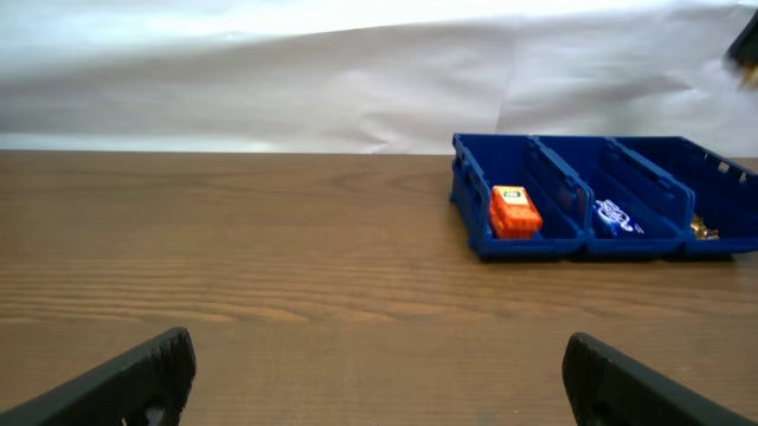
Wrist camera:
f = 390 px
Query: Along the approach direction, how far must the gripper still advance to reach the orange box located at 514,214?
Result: Along the tool axis, the orange box sits beyond the tool tip by 284 mm.
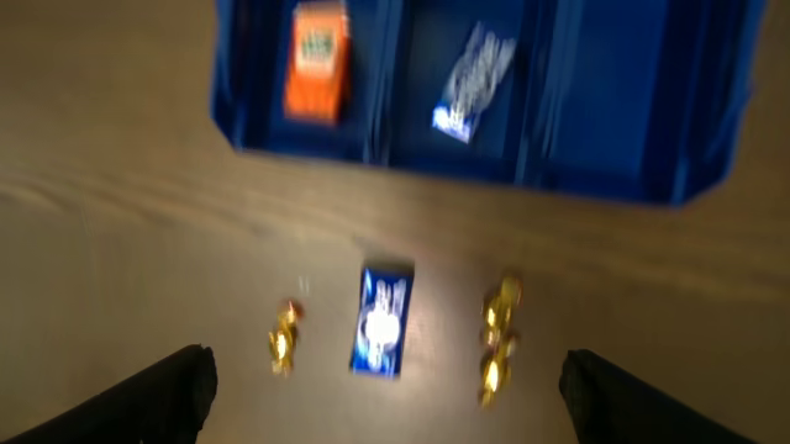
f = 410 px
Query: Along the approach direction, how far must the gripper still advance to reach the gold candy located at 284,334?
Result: Along the tool axis, the gold candy located at 284,334 sits beyond the tool tip by 166 mm.
